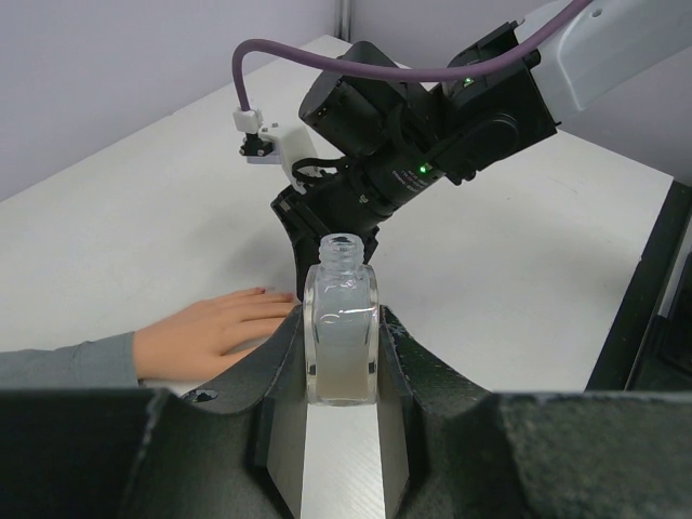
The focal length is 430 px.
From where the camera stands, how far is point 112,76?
1.987 ft

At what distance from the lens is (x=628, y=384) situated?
43.6cm

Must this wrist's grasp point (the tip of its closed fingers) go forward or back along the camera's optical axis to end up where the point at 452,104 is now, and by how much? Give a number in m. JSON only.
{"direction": "forward", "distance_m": 0.142}

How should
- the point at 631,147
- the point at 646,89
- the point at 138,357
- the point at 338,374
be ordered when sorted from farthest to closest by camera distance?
the point at 631,147
the point at 646,89
the point at 138,357
the point at 338,374

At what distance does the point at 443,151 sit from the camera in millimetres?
302

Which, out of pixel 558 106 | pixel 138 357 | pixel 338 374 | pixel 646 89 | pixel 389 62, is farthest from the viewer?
pixel 646 89

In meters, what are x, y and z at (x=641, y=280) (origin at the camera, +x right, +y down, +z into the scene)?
(0.363, 0.018, 0.519)

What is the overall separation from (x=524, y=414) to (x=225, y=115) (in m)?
0.747

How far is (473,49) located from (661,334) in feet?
1.268

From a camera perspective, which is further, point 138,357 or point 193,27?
point 193,27

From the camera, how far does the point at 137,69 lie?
629 millimetres

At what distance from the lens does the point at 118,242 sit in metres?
0.522

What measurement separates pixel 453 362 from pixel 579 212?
31.1 cm

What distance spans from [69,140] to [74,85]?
7.5 centimetres

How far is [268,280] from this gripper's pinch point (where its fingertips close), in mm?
356

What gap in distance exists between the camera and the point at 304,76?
784 mm

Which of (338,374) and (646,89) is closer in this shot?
(338,374)

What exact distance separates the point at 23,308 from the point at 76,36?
358 millimetres

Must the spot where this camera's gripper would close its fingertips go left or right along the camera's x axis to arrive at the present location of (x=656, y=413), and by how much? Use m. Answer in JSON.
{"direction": "right", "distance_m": 0.026}

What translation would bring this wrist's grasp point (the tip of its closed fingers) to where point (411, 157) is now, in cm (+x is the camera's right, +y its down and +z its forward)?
(4.8, -9.8, 16.4)

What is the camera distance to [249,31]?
750mm

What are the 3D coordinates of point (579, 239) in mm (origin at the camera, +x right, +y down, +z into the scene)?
(305, -35, 556)

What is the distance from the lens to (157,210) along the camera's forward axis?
1.834 ft

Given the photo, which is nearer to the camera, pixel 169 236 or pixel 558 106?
pixel 558 106

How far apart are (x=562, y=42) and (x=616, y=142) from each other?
56.1cm

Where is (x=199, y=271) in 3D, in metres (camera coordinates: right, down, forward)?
(-0.175, 0.007, 0.499)

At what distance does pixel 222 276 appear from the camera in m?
0.495
